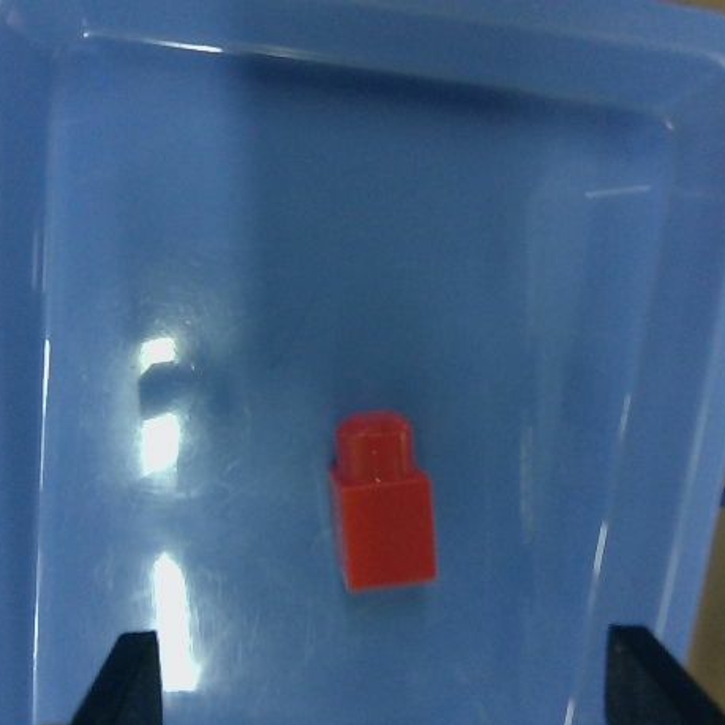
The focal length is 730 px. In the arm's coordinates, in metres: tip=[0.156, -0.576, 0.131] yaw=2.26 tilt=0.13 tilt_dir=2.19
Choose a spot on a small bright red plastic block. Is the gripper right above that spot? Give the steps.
Small bright red plastic block: pixel (384, 523)
Where the gripper would land: (311, 487)
Offset right in the picture ≈ 0.022 m
Offset up in the picture ≈ -0.004 m
Picture right, in the arm's axes = (cos(yaw), sin(yaw)) = (cos(2.26), sin(2.26)) = (-0.636, 0.772)
Picture up, in the arm's axes = (-sin(yaw), cos(yaw)) = (-0.772, -0.636)
Move = offset right * picture right + offset up * picture up = 0.022 * (-0.636, 0.772) + (-0.004) * (-0.772, -0.636) = (-0.011, 0.020) m
Goal = tip + move = (0.156, -0.576) + (-0.011, 0.020) = (0.145, -0.556) m
Length of the move = sqrt((-0.011)^2 + 0.020^2) = 0.023 m
Lined up (within 0.02 m)? 0.023 >= 0.02, so no
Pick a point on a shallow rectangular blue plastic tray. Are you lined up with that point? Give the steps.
Shallow rectangular blue plastic tray: pixel (207, 236)
Where the gripper would land: (311, 487)
Offset right in the picture ≈ -0.037 m
Offset up in the picture ≈ 0.099 m
Picture right, in the arm's axes = (cos(yaw), sin(yaw)) = (cos(2.26), sin(2.26)) = (-0.636, 0.772)
Picture up, in the arm's axes = (-sin(yaw), cos(yaw)) = (-0.772, -0.636)
Move = offset right * picture right + offset up * picture up = -0.037 * (-0.636, 0.772) + 0.099 * (-0.772, -0.636) = (-0.053, -0.092) m
Goal = tip + move = (0.156, -0.576) + (-0.053, -0.092) = (0.103, -0.668) m
Length of the move = sqrt((-0.053)^2 + (-0.092)^2) = 0.106 m
Lined up (within 0.02 m)? 0.106 >= 0.02, so no
